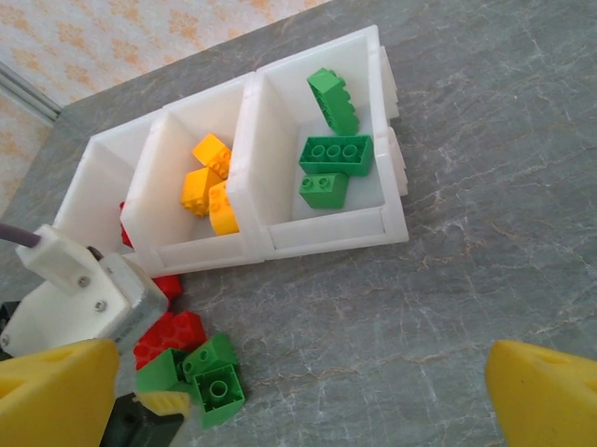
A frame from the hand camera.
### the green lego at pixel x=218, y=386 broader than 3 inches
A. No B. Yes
A

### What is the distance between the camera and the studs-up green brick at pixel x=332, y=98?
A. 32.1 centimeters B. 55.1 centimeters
A

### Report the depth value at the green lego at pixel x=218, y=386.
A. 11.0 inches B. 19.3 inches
A

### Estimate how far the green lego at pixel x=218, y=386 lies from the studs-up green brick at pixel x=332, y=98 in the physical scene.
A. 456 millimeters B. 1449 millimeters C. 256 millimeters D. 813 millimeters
C

